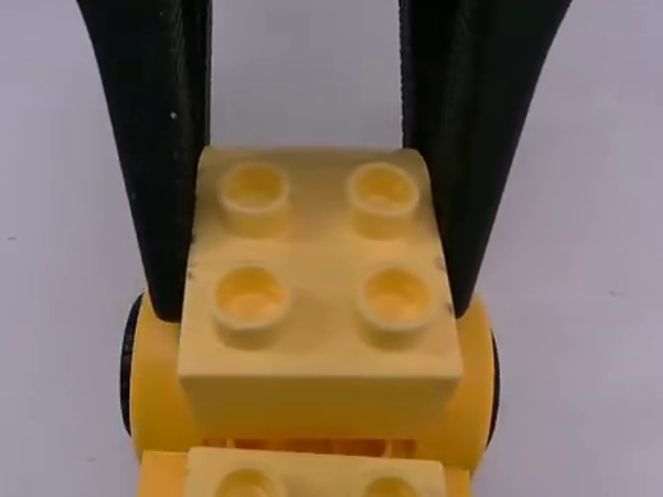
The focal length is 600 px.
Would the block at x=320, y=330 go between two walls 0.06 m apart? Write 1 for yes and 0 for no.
1
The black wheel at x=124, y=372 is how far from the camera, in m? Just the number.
0.095
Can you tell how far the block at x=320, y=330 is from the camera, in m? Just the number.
0.070
